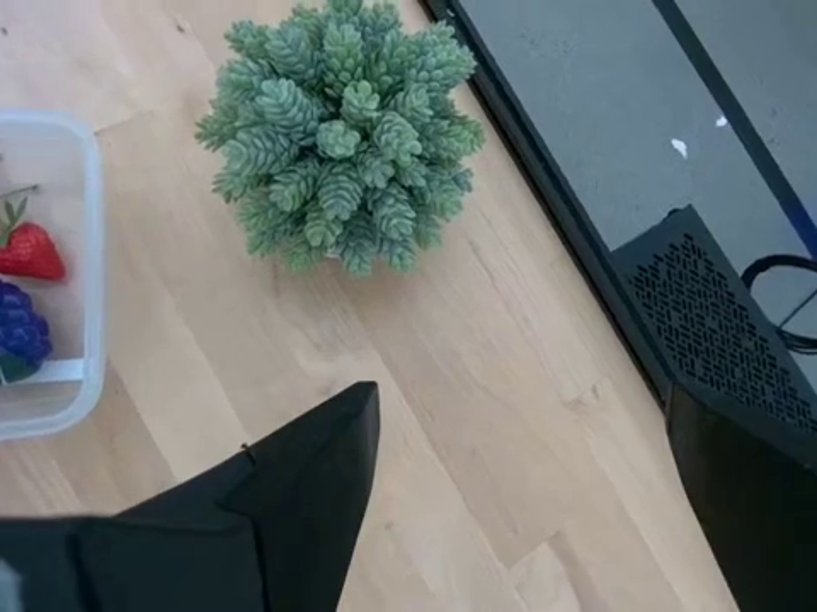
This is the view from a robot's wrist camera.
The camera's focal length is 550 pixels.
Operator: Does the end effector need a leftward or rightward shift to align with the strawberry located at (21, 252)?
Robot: left
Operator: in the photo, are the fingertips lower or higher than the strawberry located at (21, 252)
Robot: lower
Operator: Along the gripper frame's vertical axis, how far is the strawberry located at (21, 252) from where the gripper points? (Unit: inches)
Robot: down: 0.8 in
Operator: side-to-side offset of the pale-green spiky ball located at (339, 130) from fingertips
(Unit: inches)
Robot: left: 2.7 in
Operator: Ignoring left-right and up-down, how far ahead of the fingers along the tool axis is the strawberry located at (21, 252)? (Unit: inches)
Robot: about 7.8 in
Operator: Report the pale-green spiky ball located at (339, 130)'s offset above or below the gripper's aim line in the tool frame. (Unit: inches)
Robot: up: 1.8 in
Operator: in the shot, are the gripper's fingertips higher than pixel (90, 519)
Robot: yes
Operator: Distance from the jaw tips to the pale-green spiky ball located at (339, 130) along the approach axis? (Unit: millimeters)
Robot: about 165 mm
